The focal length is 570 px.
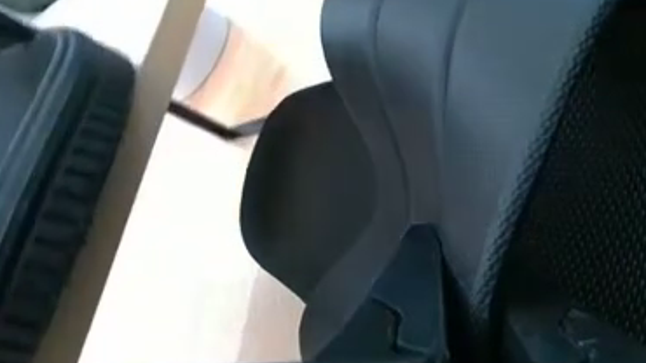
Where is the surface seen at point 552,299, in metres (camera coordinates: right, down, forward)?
(0.031, 0.016, 0.073)

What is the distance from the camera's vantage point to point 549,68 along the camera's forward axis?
0.079m

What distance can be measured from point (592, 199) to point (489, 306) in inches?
1.71

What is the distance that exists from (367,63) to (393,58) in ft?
0.040

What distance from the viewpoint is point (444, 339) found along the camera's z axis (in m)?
0.065

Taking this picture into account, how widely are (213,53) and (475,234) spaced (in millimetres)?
497

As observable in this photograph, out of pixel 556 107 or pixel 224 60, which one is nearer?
pixel 556 107

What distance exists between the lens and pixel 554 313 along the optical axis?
6.9cm

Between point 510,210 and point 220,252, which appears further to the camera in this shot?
point 220,252

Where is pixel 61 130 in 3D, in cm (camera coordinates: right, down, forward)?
(-7.8, -1.6, 18.4)

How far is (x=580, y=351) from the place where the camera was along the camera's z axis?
0.196ft

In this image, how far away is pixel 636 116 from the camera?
4.04 inches

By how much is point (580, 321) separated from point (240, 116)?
423 millimetres

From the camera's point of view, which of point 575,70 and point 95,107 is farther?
point 95,107

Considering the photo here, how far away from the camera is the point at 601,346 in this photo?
0.198ft

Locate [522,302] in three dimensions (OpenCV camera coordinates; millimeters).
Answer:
(26, 16, 73)

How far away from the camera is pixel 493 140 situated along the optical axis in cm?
8.5

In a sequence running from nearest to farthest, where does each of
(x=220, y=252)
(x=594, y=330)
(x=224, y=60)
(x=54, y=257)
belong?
(x=594, y=330) → (x=54, y=257) → (x=220, y=252) → (x=224, y=60)

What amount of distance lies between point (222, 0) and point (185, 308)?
344 mm

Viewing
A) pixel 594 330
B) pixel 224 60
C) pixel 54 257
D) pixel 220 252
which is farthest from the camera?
pixel 224 60

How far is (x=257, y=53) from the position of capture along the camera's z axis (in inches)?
19.62

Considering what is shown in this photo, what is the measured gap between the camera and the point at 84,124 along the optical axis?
0.617ft

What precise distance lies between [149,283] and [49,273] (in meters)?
0.286
